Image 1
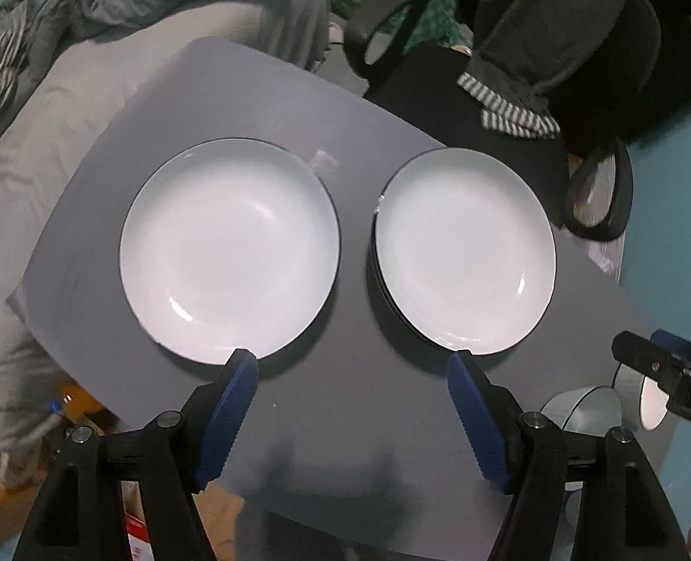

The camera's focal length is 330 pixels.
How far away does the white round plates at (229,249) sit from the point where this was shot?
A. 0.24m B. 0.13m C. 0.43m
A
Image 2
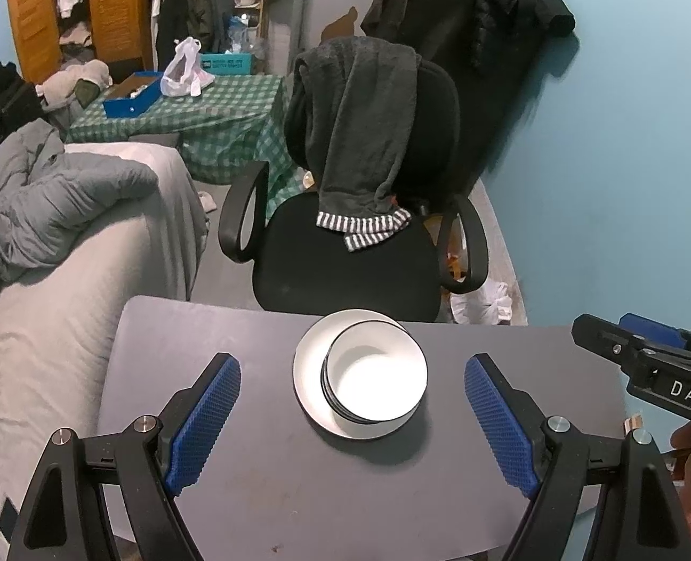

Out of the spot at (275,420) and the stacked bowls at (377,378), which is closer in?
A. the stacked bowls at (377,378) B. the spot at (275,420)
A
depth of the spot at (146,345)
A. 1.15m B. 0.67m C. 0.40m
C
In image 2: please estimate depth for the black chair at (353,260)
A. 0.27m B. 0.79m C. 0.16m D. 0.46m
B
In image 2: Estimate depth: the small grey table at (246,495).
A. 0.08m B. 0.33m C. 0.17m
B
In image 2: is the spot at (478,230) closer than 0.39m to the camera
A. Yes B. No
B
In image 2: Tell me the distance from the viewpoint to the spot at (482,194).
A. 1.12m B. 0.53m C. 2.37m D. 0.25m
A
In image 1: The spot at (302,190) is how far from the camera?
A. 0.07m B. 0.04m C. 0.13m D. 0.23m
D
